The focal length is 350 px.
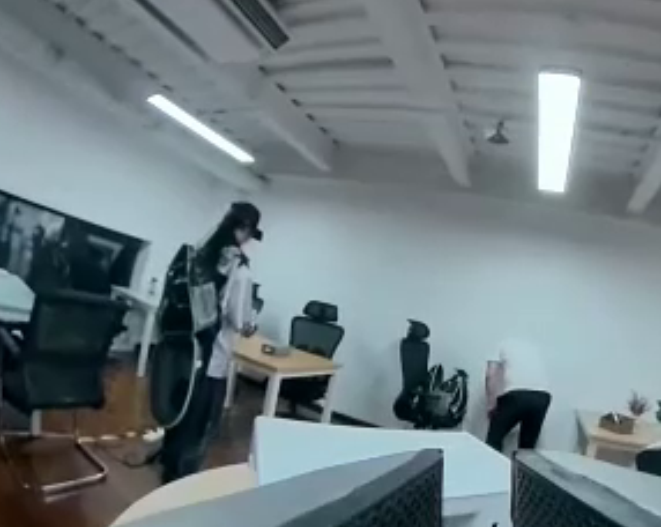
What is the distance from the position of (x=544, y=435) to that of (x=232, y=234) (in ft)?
9.550

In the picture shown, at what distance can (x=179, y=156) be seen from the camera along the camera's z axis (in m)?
4.445

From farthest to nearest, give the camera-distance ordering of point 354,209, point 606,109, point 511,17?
point 354,209 → point 606,109 → point 511,17

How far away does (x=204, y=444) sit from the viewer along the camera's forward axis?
6.353 feet

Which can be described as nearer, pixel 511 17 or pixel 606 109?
pixel 511 17

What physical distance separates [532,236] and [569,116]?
1743 mm

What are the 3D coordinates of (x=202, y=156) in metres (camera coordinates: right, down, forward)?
(-1.522, -1.216, 4.247)

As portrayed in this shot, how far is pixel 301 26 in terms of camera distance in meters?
2.438

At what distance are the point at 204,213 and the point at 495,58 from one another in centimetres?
402.9

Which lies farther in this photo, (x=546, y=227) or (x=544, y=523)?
(x=546, y=227)

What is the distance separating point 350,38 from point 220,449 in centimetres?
311.0

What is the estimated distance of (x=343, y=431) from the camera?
63.0 cm

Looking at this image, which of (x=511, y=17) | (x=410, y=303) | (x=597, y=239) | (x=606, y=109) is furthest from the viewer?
(x=410, y=303)

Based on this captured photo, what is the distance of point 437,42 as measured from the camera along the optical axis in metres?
2.071

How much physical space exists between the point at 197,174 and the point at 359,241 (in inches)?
92.71

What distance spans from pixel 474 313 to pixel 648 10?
8.873 feet

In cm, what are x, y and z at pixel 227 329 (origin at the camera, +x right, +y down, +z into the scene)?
(-55.1, 33.8, 195.2)

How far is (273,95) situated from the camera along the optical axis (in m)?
3.368

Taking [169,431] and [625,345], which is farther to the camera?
[625,345]

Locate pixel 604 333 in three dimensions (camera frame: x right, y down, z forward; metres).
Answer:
(2.308, 0.624, 2.338)

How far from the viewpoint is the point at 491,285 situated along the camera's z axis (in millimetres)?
2997

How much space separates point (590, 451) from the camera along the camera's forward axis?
1.586m

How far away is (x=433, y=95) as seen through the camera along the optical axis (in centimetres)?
229.9
